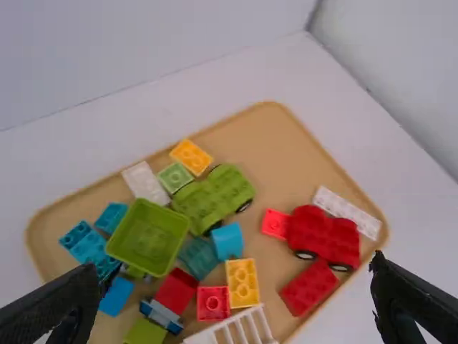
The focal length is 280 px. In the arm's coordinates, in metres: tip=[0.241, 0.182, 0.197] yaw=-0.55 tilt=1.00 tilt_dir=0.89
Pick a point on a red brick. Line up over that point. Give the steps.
Red brick: pixel (212, 303)
Where the gripper would land: (193, 318)
Error right in the image ~ 0.017 m
Error up in the image ~ 0.013 m
Image right, in the arm's axes = (cos(yaw), sin(yaw)) = (cos(-0.55), sin(-0.55)) = (0.853, -0.523)
Image up, in the arm's axes = (-sin(yaw), cos(yaw)) = (0.523, 0.853)
Move = error right * image right + error up * image up = 0.017 * (0.853, -0.523) + 0.013 * (0.523, 0.853) = (0.021, 0.002) m
Target = tip + move = (0.241, 0.182) + (0.021, 0.002) = (0.262, 0.184) m
Length of the move = sqrt(0.021**2 + 0.002**2) = 0.021 m
Lined up before the move (within 0.02 m)? 0.021 >= 0.02, so no
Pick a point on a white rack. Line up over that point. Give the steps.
White rack: pixel (232, 331)
Where the gripper would land: (193, 318)
Error right in the image ~ 0.038 m
Error up in the image ~ -0.012 m
Image right, in the arm's axes = (cos(yaw), sin(yaw)) = (cos(-0.55), sin(-0.55)) = (0.853, -0.523)
Image up, in the arm's axes = (-sin(yaw), cos(yaw)) = (0.523, 0.853)
Move = error right * image right + error up * image up = 0.038 * (0.853, -0.523) + (-0.012) * (0.523, 0.853) = (0.026, -0.030) m
Target = tip + move = (0.241, 0.182) + (0.026, -0.030) = (0.267, 0.152) m
Length of the move = sqrt(0.026**2 + (-0.030)**2) = 0.040 m
Lined up before the move (within 0.02 m)? 0.040 >= 0.02, so no
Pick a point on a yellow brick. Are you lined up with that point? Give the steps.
Yellow brick: pixel (242, 283)
Where the gripper would land: (193, 318)
Error right in the image ~ 0.048 m
Error up in the image ~ 0.033 m
Image right, in the arm's axes = (cos(yaw), sin(yaw)) = (cos(-0.55), sin(-0.55)) = (0.853, -0.523)
Image up, in the arm's axes = (-sin(yaw), cos(yaw)) = (0.523, 0.853)
Move = error right * image right + error up * image up = 0.048 * (0.853, -0.523) + 0.033 * (0.523, 0.853) = (0.058, 0.003) m
Target = tip + move = (0.241, 0.182) + (0.058, 0.003) = (0.299, 0.185) m
Length of the move = sqrt(0.058**2 + 0.003**2) = 0.058 m
Lined up (within 0.02 m)? 0.058 >= 0.02, so no
